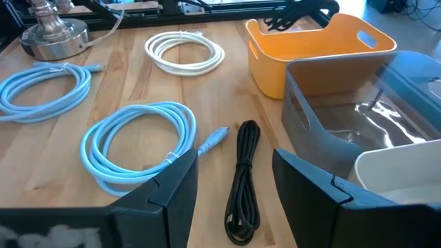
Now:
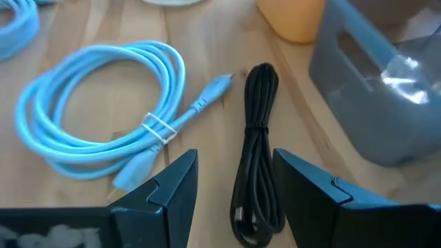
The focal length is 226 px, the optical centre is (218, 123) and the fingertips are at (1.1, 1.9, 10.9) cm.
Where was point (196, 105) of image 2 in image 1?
[203, 147]
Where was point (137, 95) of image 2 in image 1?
[161, 139]
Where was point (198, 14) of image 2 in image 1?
[205, 81]
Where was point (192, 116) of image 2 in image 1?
[200, 155]
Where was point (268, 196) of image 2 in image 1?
[248, 207]
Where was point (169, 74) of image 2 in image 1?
[184, 125]
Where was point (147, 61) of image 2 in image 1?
[169, 116]
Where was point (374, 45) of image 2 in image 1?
[305, 107]
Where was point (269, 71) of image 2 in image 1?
[253, 125]
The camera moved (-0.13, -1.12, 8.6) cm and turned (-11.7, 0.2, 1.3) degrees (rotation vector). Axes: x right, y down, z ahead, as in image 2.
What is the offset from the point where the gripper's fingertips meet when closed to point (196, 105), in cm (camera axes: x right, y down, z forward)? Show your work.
Match in image 1: (203, 147)
Lens distortion: small
With the camera's turn undone = (203, 147) rotated by (11.7, -0.2, -1.3) degrees = (202, 101)
Parallax in x = 202 − 196 = 6 px, too small to triangulate
Estimated depth ≈ 18.6 cm
Right of the camera = (x − centre x) × depth / focal length = (196 − 218) × 18.6 / 226 = -1.8 cm
Down from the camera = (y − centre y) × depth / focal length = (105 − 123) × 18.6 / 226 = -1.5 cm
From the fingertips = (right, down, depth) − fingertips = (-1.8, -1.5, 18.6) − (1.1, 1.9, 10.9) = (-2.9, -3.4, 7.7) cm
Between the fingers? no
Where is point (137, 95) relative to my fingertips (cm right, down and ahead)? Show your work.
Match in image 1: (161, 139)
Lens distortion: small
With the camera's turn undone = (161, 139) rotated by (11.7, -0.2, -1.3) degrees = (160, 94)
Parallax in x = 160 − 137 = 23 px
Pixels from centre = 160 − 218 = -58 px
Depth = (focal length × move right − pixels from centre × move ahead) / parallax = (226 × (-0.13) − (-58) × 8.6) / 23 = (-29.38 − (-498.8)) / 23 = 469.42 / 23 = 20.4 cm
Right of the camera = (x − centre x) × depth / focal length = (137 − 218) × 20.4 / 226 = -7.3 cm
Down from the camera = (y − centre y) × depth / focal length = (95 − 123) × 20.4 / 226 = -2.5 cm
From the fingertips = (right, down, depth) − fingertips = (-7.3, -2.5, 20.4) − (1.1, 1.9, 10.9) = (-8.4, -4.4, 9.5) cm
Between the fingers? no
